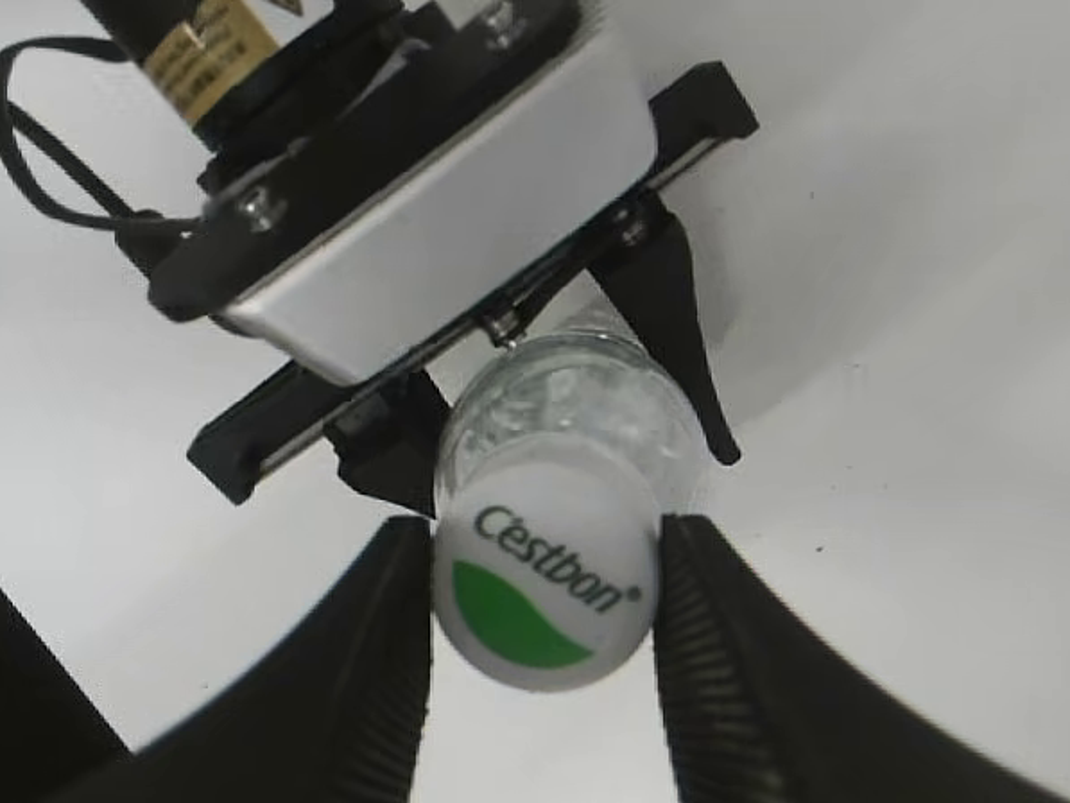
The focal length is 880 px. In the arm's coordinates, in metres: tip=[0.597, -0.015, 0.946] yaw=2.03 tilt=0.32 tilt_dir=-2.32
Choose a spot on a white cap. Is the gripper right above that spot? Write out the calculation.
White cap: at (543, 574)
Going straight down, the gripper lands at: (548, 582)
Gap right in the picture ≈ 0.001 m
Gap up in the picture ≈ 0.006 m
Picture right, in the arm's axes = (cos(yaw), sin(yaw)) = (cos(2.03), sin(2.03)) = (-0.443, 0.896)
Picture up, in the arm's axes = (-sin(yaw), cos(yaw)) = (-0.896, -0.443)
Move = gap right · picture right + gap up · picture up = 0.001 · (-0.443, 0.896) + 0.006 · (-0.896, -0.443) = (-0.006, -0.002) m
Goal = tip + move = (0.597, -0.015) + (-0.006, -0.002) = (0.591, -0.017) m
Distance to move = √((-0.006)² + (-0.002)²) = 0.006 m
Lined up (within 0.02 m)? 0.006 < 0.02, so yes
